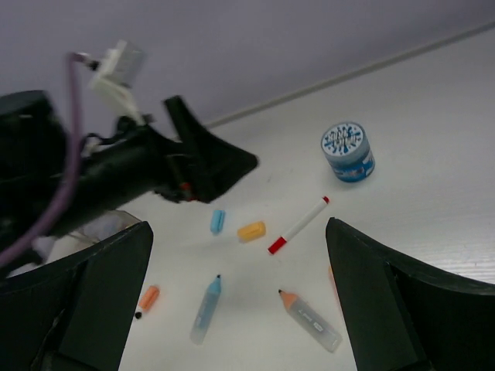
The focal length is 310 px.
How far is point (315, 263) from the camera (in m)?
0.43
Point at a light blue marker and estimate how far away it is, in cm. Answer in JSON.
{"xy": [212, 295], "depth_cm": 47.7}
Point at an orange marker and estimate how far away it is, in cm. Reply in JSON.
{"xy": [150, 297], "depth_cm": 53.3}
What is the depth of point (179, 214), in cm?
63.2
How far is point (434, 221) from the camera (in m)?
0.39
